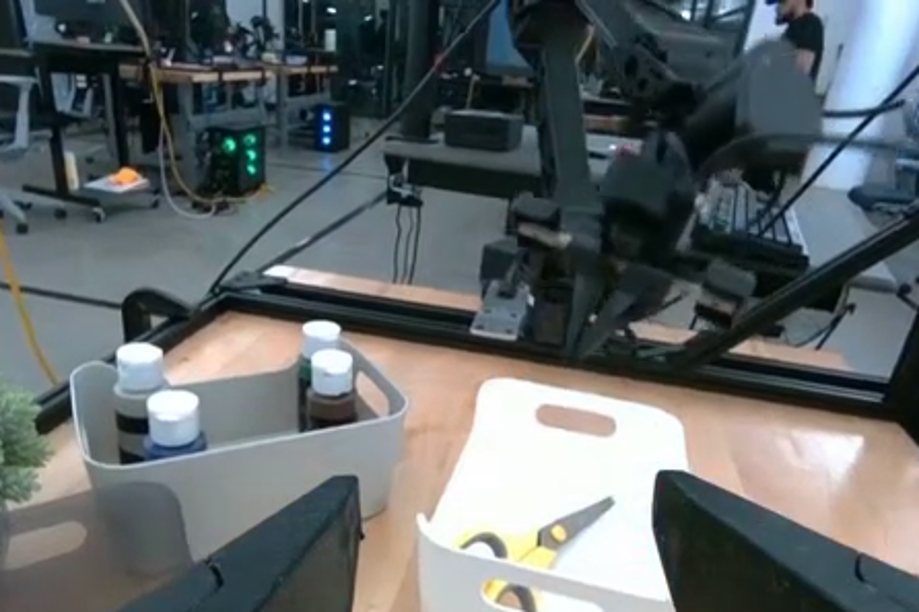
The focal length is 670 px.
If the bottle seen at 139,359 drifted to the right in the image and the scissors didn't move, would the two get closer horizontally? yes
A person stands across from the camera looking straight at it. To that person, is the bottle seen at 139,359 on the left or right side of the scissors? right
Suppose the wrist-camera picture is spun 180 degrees. Of the scissors or the bottle seen at 139,359, which ends up closer to the image's top? the scissors
Sliding a ruler held flat across the picture from its bottom edge upward, which of the bottle seen at 139,359 or the scissors does the ruler reach first? the scissors
Annotating this image, I draw a line starting at the gripper and ending at the white cap seen at 172,404. Does it head left or right? left
